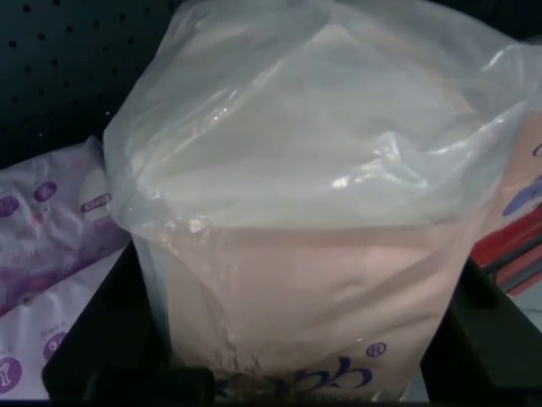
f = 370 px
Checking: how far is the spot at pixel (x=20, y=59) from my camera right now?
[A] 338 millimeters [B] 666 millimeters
A
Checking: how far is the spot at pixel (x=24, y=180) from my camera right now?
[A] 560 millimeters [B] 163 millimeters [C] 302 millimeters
C
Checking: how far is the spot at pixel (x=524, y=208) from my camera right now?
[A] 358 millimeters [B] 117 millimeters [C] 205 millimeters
A
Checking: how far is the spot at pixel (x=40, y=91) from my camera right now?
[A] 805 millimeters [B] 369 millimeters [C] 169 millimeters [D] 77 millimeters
B
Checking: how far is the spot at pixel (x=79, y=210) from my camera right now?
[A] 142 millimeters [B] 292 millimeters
B
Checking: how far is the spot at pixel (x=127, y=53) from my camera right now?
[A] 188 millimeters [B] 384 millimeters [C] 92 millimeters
B
